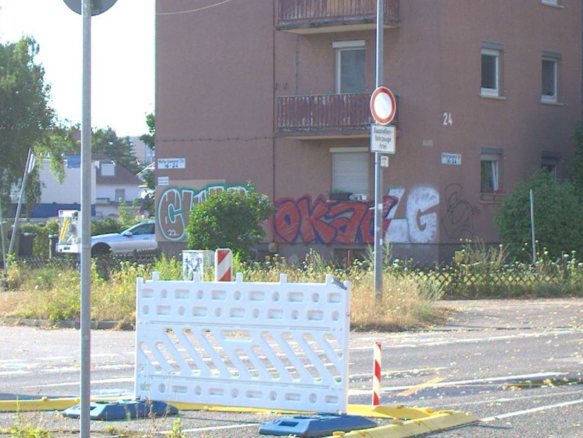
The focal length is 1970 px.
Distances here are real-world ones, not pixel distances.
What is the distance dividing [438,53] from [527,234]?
5.63 metres

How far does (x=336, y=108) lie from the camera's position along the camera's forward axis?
2019 inches

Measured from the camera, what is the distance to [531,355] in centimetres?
2350

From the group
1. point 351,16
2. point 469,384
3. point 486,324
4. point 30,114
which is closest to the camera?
point 469,384

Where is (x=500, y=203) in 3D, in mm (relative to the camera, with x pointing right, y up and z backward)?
(5524, 395, -52171)

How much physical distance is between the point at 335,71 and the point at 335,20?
1885 mm

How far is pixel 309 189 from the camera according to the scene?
53.1 meters

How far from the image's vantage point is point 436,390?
716 inches

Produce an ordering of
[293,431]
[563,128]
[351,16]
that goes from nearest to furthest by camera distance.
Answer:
1. [293,431]
2. [351,16]
3. [563,128]

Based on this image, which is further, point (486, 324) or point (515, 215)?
point (515, 215)

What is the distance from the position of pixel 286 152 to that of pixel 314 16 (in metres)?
4.01

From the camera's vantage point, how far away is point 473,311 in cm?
3249

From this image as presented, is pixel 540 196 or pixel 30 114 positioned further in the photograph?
pixel 30 114

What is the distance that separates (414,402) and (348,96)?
1360 inches

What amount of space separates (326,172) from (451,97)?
14.1 feet

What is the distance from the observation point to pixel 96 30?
1176 cm

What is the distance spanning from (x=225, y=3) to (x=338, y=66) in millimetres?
4190

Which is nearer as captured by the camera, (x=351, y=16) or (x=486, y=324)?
(x=486, y=324)

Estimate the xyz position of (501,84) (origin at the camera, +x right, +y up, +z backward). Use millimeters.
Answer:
(5546, 3523, -52179)

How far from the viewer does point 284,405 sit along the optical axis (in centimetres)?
1478

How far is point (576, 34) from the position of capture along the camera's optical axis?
183 feet

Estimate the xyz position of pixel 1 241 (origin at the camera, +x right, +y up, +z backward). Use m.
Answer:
(-8.65, -0.66, -58.55)

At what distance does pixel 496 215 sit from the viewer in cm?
5218
